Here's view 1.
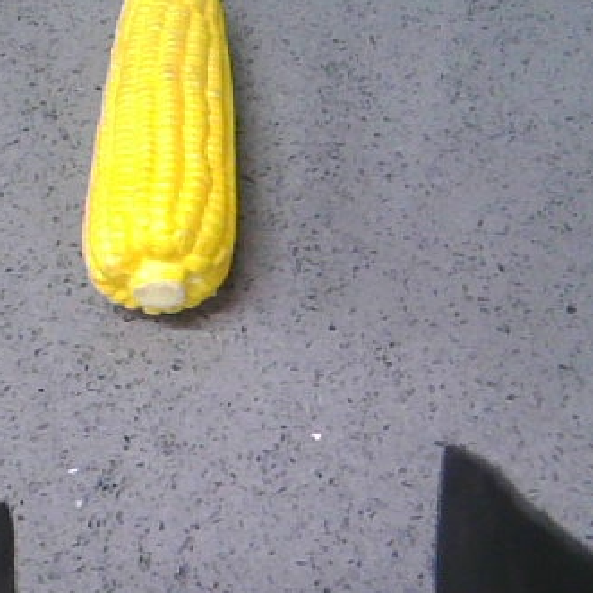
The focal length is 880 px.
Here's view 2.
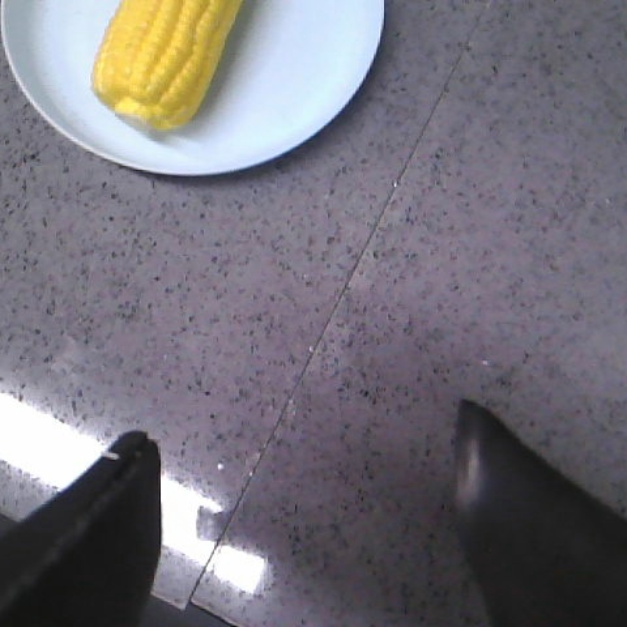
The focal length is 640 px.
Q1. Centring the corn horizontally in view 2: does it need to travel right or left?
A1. right

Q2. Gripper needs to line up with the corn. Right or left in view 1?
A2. left

